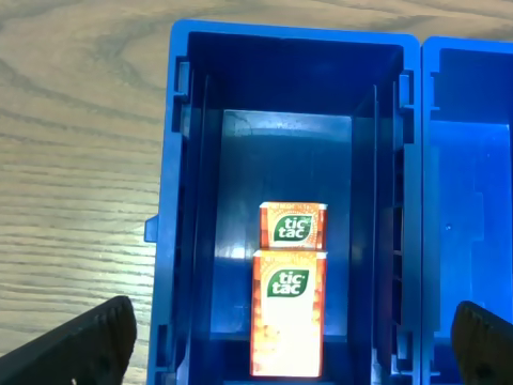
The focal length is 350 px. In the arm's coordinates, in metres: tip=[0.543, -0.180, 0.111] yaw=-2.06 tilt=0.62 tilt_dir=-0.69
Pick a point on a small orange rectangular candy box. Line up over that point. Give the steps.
Small orange rectangular candy box: at (288, 306)
Spot straight below the gripper: (276, 291)
Offset right in the image ≈ 0.005 m
Offset up in the image ≈ -0.007 m
Image right, in the arm's axes = (cos(yaw), sin(yaw)) = (cos(-2.06), sin(-2.06)) = (-0.470, -0.883)
Image up, in the arm's axes = (-sin(yaw), cos(yaw)) = (0.883, -0.470)
Move = offset right × image right + offset up × image up = 0.005 × (-0.470, -0.883) + (-0.007) × (0.883, -0.470) = (-0.009, -0.001) m
Goal = tip + move = (0.543, -0.180) + (-0.009, -0.001) = (0.534, -0.181) m
Length of the move = √((-0.009)² + (-0.001)²) = 0.009 m
Lined up already (within 0.02 m)? 0.009 < 0.02, so yes
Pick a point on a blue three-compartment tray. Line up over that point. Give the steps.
Blue three-compartment tray: at (456, 139)
Spot straight below the gripper: (276, 291)
Offset right in the image ≈ 0.111 m
Offset up in the image ≈ 0.087 m
Image right, in the arm's axes = (cos(yaw), sin(yaw)) = (cos(-2.06), sin(-2.06)) = (-0.470, -0.883)
Image up, in the arm's axes = (-sin(yaw), cos(yaw)) = (0.883, -0.470)
Move = offset right × image right + offset up × image up = 0.111 × (-0.470, -0.883) + 0.087 × (0.883, -0.470) = (0.025, -0.139) m
Goal = tip + move = (0.543, -0.180) + (0.025, -0.139) = (0.568, -0.319) m
Length of the move = √(0.025² + (-0.139)²) = 0.141 m
Lined up already (within 0.02 m)? 0.141 ≥ 0.02, so no
